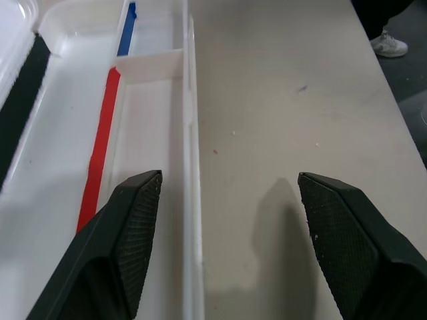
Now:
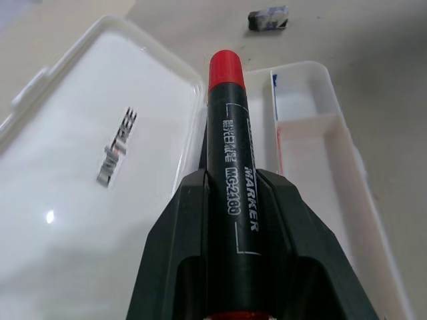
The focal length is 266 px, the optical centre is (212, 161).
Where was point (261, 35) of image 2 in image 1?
out of view
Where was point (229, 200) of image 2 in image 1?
out of view
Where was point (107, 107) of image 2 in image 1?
out of view
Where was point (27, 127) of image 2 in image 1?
out of view
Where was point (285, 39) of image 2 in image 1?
out of view
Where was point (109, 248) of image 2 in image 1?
out of view
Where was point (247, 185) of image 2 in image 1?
out of view
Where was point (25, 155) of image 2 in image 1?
out of view
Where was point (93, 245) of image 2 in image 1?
out of view
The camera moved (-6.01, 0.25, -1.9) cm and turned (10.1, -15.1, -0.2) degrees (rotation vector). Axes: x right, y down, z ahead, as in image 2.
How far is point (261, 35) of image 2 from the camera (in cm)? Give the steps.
In image 1: out of view, so can't triangulate
Depth ≈ 28.9 cm
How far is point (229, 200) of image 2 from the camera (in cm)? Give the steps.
In image 1: out of view, so can't triangulate
Depth ≈ 7.9 cm
